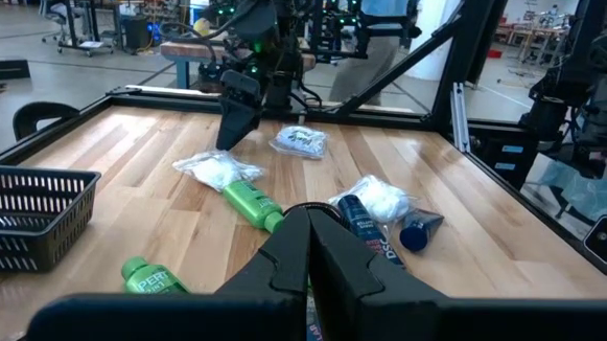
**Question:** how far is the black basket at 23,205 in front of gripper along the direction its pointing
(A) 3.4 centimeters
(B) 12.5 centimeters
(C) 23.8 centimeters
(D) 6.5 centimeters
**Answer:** (C) 23.8 centimeters

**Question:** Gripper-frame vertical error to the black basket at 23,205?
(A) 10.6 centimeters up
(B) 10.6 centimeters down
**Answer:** (B) 10.6 centimeters down

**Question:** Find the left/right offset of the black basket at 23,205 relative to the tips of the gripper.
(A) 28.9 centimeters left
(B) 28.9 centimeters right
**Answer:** (A) 28.9 centimeters left

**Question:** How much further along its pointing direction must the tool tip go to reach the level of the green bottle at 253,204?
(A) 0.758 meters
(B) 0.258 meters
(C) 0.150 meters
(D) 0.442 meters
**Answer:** (B) 0.258 meters

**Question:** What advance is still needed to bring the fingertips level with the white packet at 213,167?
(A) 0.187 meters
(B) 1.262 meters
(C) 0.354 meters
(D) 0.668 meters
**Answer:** (C) 0.354 meters

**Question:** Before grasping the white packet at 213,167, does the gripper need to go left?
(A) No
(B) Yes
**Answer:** (B) Yes

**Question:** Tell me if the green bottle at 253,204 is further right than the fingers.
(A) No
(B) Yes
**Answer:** (A) No

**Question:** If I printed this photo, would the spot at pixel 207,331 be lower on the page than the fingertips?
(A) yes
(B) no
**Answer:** (A) yes

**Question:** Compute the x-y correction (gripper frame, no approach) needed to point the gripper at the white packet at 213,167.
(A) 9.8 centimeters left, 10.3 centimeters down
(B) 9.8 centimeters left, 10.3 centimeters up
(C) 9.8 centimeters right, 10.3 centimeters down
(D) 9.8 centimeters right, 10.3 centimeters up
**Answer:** (A) 9.8 centimeters left, 10.3 centimeters down

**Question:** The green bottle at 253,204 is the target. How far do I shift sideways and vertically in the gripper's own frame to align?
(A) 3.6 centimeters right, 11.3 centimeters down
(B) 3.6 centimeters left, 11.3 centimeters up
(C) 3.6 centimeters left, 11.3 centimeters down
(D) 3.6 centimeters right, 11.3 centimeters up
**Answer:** (C) 3.6 centimeters left, 11.3 centimeters down

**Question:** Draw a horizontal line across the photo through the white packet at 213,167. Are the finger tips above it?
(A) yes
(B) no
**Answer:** (B) no

